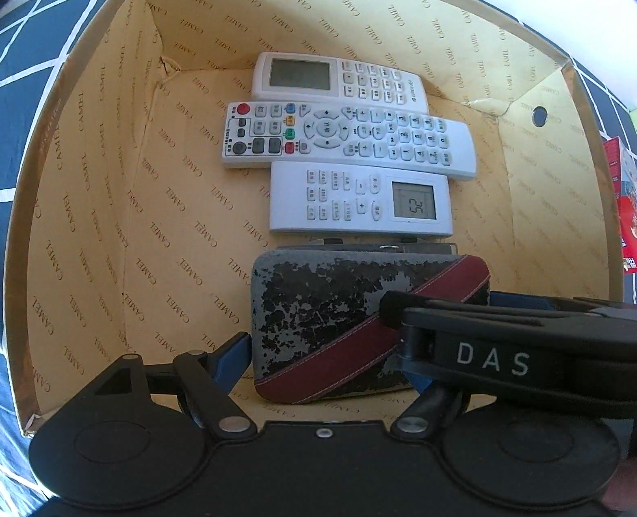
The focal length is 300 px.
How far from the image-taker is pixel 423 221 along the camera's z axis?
18.0 cm

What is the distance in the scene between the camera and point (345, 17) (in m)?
0.152

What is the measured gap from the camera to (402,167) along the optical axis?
17.9 centimetres

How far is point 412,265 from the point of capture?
0.447 feet

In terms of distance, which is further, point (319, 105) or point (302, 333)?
point (319, 105)

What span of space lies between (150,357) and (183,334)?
2.8cm

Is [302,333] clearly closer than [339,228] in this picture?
Yes

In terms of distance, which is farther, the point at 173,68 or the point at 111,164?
the point at 173,68

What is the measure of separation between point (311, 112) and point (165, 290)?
0.144 meters

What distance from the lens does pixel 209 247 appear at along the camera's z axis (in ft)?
0.581

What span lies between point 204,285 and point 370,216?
4.25 inches

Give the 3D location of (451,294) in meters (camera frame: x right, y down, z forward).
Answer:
(0.065, 0.017, 0.136)

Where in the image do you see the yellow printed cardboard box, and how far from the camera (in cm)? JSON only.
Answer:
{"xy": [93, 207], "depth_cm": 12.2}

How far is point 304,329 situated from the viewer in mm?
128

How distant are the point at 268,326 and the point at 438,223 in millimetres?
124

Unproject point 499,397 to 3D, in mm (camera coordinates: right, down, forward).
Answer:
(47, 36, 61)

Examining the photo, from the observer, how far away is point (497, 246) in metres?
0.218

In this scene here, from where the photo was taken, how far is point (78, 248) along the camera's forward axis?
4.23 inches
